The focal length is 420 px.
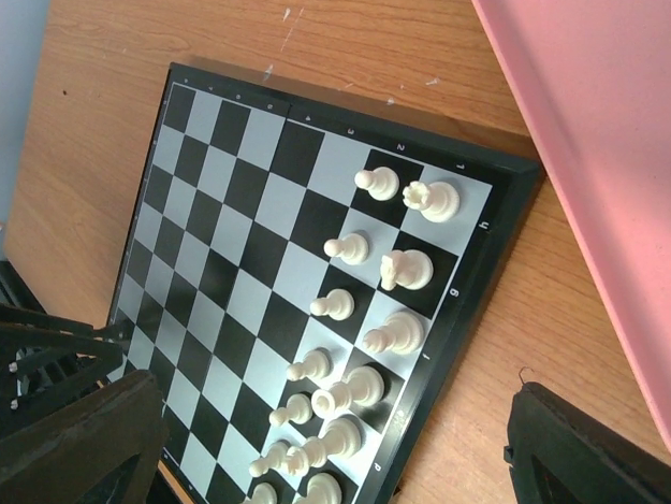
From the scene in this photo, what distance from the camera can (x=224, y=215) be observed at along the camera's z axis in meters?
0.28

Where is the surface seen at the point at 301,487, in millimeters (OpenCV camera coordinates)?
(-19, 130, 231)

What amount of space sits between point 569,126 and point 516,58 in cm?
3.7

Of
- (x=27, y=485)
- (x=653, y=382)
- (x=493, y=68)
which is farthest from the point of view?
(x=493, y=68)

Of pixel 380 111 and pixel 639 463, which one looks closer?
pixel 639 463

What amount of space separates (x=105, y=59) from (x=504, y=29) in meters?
0.40

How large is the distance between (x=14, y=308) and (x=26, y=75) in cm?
39.4

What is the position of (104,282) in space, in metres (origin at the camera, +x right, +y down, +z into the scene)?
(-0.225, 0.029, 0.406)

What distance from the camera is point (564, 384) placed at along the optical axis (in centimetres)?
17.2

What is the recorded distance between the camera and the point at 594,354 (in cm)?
16.6

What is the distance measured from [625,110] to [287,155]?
16.3 centimetres

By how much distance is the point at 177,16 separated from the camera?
34.4 cm

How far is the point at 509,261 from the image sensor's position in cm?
18.6

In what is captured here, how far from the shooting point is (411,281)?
0.18m

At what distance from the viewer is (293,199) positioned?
0.24 m

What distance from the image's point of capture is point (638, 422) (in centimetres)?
15.7

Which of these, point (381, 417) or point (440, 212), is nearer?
point (440, 212)

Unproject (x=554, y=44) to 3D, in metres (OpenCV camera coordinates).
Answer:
(0.092, -0.087, 0.174)

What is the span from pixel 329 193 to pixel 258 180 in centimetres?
5.6

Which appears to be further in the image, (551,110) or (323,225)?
(323,225)

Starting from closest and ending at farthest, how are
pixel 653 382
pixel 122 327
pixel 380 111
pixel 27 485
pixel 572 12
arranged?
pixel 27 485 → pixel 653 382 → pixel 572 12 → pixel 380 111 → pixel 122 327

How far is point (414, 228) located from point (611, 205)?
7.8 cm

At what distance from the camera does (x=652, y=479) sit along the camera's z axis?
0.196 ft
